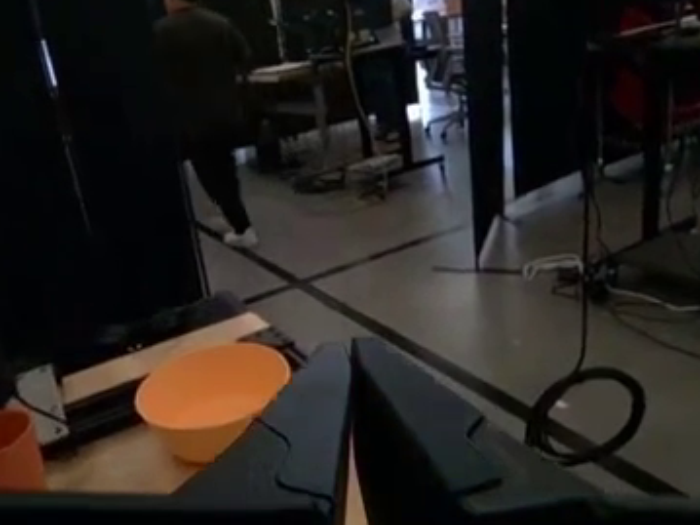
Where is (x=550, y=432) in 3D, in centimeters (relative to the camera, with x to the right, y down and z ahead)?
(58.2, 49.7, 193.2)

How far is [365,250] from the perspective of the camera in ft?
12.101

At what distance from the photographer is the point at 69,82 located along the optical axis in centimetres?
239.2

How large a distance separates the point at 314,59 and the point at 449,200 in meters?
1.580

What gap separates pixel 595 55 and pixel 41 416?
7.968 ft

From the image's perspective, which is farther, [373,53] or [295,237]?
[373,53]

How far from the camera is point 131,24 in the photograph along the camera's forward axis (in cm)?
234.1

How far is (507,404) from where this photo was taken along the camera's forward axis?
2.165 metres

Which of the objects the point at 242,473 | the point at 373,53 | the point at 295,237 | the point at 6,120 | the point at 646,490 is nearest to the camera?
the point at 242,473

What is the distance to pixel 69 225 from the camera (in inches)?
99.08

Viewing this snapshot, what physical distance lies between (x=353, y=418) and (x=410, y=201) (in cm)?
444.8

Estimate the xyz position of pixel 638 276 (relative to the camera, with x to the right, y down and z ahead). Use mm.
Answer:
(1212, 57, 2821)

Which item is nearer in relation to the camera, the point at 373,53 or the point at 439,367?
the point at 439,367

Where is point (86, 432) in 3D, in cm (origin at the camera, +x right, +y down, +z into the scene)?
(-30.8, 19.8, 71.2)

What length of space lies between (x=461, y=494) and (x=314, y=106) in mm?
5293

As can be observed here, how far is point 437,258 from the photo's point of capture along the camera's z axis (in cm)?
346.3

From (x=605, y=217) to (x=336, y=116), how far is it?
94.40 inches

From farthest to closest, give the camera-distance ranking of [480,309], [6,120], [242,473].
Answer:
1. [480,309]
2. [6,120]
3. [242,473]

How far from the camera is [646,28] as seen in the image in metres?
2.578

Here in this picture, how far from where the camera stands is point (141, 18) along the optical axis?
2336 millimetres

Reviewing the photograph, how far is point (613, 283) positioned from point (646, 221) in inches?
17.17

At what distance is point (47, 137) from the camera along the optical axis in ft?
7.910

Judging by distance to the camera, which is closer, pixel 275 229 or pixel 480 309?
pixel 480 309
